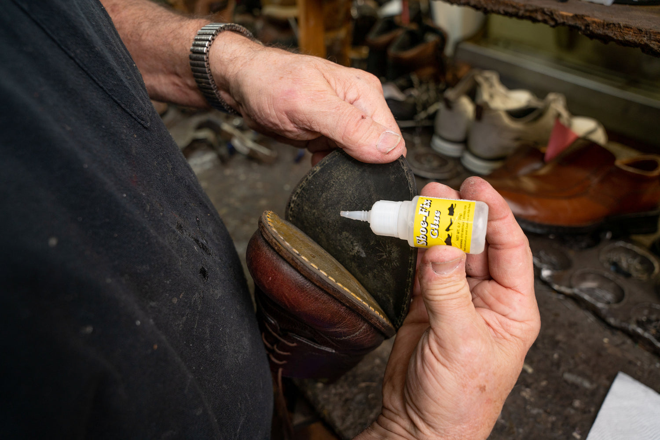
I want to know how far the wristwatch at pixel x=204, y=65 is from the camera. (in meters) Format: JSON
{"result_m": 0.282}
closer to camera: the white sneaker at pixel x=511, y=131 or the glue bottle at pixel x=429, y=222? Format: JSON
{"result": "glue bottle"}
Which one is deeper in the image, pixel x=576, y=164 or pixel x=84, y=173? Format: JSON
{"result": "pixel x=576, y=164"}
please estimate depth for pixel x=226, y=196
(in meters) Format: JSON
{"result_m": 0.500}
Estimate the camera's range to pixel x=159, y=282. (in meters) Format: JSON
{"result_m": 0.190}
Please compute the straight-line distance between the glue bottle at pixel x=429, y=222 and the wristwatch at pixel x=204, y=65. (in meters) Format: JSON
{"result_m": 0.192}
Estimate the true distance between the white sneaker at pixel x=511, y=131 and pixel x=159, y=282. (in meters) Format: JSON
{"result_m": 0.433}
